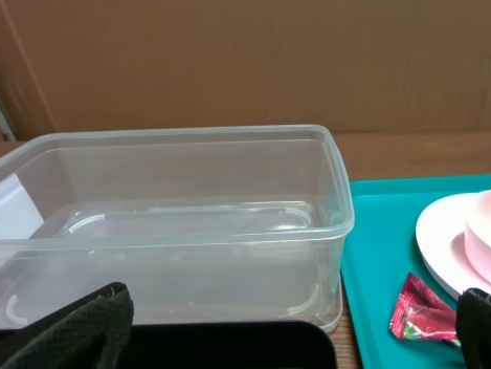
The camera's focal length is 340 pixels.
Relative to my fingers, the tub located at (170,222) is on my left.
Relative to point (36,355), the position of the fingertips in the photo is higher.
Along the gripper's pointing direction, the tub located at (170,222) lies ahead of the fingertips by 26 cm.
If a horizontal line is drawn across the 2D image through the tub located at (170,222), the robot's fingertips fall below it.
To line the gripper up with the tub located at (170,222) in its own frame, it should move 14 cm to the left and 14 cm down.
